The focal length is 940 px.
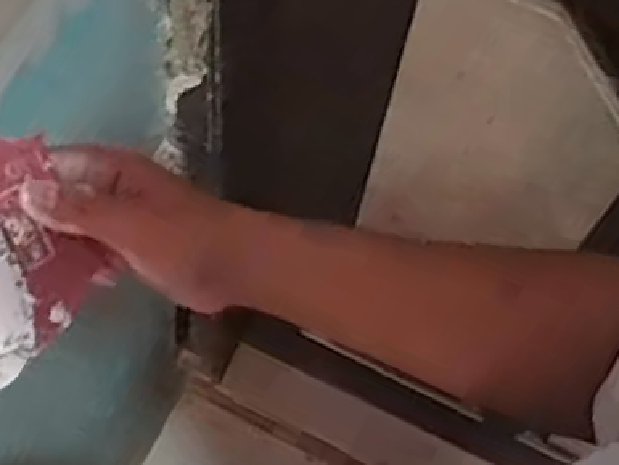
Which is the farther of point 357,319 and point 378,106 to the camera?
point 378,106

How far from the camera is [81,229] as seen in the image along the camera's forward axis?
1.430ft

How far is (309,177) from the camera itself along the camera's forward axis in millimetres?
874

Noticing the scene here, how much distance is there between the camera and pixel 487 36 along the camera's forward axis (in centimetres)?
71.6

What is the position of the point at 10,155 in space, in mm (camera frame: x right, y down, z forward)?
(-139, -36, 429)

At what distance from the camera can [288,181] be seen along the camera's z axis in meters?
0.876

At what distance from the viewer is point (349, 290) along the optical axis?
485mm

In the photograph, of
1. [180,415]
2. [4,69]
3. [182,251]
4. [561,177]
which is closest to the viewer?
[182,251]

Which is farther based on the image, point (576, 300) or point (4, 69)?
point (4, 69)

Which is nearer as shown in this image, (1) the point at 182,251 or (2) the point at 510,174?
(1) the point at 182,251

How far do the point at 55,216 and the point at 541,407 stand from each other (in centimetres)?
26.1

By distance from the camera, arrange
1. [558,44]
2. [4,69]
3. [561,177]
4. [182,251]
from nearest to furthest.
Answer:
[182,251] → [4,69] → [558,44] → [561,177]

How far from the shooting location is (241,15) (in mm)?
756

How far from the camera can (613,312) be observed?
46.7cm

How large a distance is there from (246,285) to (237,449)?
1.003 meters

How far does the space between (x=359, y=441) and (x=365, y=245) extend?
97.5 centimetres

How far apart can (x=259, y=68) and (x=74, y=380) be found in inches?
16.19

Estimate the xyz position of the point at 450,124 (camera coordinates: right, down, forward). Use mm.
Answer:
(120, -92, 808)

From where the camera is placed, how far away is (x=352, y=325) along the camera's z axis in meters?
0.492

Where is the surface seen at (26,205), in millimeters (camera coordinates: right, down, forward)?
(-130, -12, 423)

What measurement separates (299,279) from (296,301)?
0.53 inches

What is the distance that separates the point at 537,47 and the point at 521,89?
4.7 centimetres

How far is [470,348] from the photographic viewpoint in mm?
485
